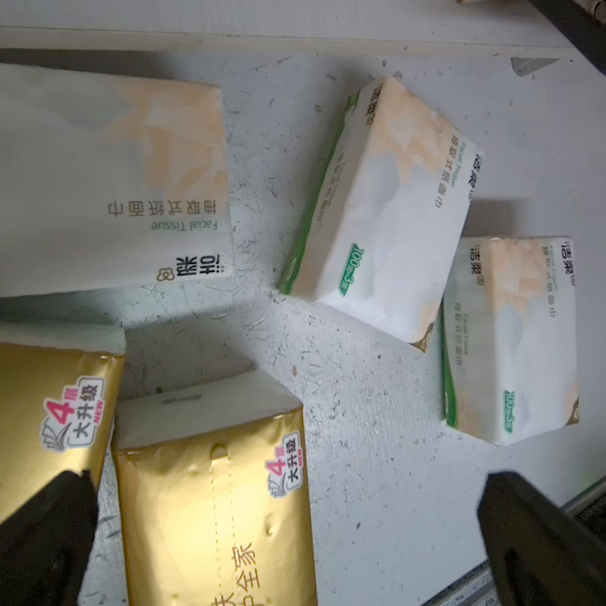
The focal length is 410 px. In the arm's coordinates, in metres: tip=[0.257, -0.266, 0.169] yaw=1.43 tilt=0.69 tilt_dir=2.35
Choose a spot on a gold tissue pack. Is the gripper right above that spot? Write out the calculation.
Gold tissue pack: at (207, 446)
Where the gripper would land: (167, 371)
Gap right in the image: about 0.005 m
Gap up in the image: about -0.019 m
Image right, in the arm's axes = (cos(yaw), sin(yaw)) = (cos(1.43), sin(1.43)) = (0.140, 0.990)
Image up, in the arm's axes = (-sin(yaw), cos(yaw)) = (-0.990, 0.140)
Move = gap right * image right + gap up * image up = 0.005 * (0.140, 0.990) + (-0.019) * (-0.990, 0.140) = (0.020, 0.002) m
New position = tip + move = (0.257, -0.266) + (0.020, 0.002) = (0.277, -0.264) m
Distance to move = sqrt(0.020^2 + 0.002^2) = 0.02010 m
Lined up (within 0.02 m)? 0.02010 >= 0.02, so no
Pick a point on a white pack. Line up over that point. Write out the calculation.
White pack: at (387, 213)
Where the gripper would land: (167, 371)
Gap right in the image: about 0.108 m
Gap up in the image: about 0.083 m
Image right, in the arm's axes = (cos(yaw), sin(yaw)) = (cos(1.43), sin(1.43)) = (0.140, 0.990)
Image up, in the arm's axes = (-sin(yaw), cos(yaw)) = (-0.990, 0.140)
Move = gap right * image right + gap up * image up = 0.108 * (0.140, 0.990) + 0.083 * (-0.990, 0.140) = (-0.067, 0.119) m
New position = tip + move = (0.257, -0.266) + (-0.067, 0.119) = (0.190, -0.147) m
Distance to move = sqrt((-0.067)^2 + 0.119^2) = 0.137 m
Lined up before moving (within 0.02 m)? 0.137 >= 0.02, so no
